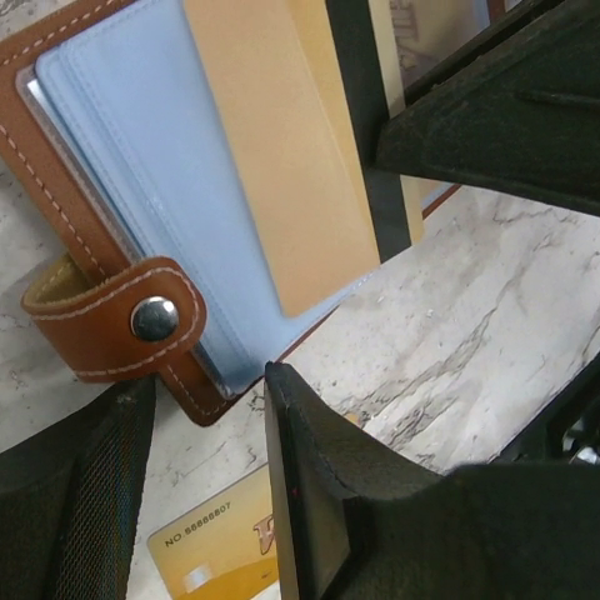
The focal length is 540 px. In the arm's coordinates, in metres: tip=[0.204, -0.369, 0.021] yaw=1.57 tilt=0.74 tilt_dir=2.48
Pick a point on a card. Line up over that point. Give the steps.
Card: pixel (213, 550)
Where the gripper would land: (208, 374)
Gap right in the image ≈ 0.007 m
Gap up in the image ≈ -0.073 m
Image right, in the arm's axes = (cos(yaw), sin(yaw)) = (cos(1.57), sin(1.57)) = (0.001, 1.000)
Image up, in the arm's axes = (-sin(yaw), cos(yaw)) = (-1.000, 0.001)
Move = gap right × image right + gap up × image up = 0.007 × (0.001, 1.000) + (-0.073) × (-1.000, 0.001) = (0.073, 0.007) m
New position = tip + move = (0.204, -0.369) + (0.073, 0.007) = (0.277, -0.362) m
Length of the move = √(0.073² + 0.007²) = 0.073 m
Lined up to begin with (within 0.02 m)? 0.073 ≥ 0.02, so no
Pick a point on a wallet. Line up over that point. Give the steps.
Wallet: pixel (103, 115)
Where the gripper would land: (208, 374)
Gap right in the image ≈ -0.027 m
Gap up in the image ≈ 0.066 m
Image right, in the arm's axes = (cos(yaw), sin(yaw)) = (cos(1.57), sin(1.57)) = (0.001, 1.000)
Image up, in the arm's axes = (-sin(yaw), cos(yaw)) = (-1.000, 0.001)
Move = gap right × image right + gap up × image up = -0.027 × (0.001, 1.000) + 0.066 × (-1.000, 0.001) = (-0.066, -0.027) m
New position = tip + move = (0.204, -0.369) + (-0.066, -0.027) = (0.138, -0.396) m
Length of the move = √((-0.066)² + (-0.027)²) = 0.071 m
Lined up to begin with (within 0.02 m)? 0.071 ≥ 0.02, so no
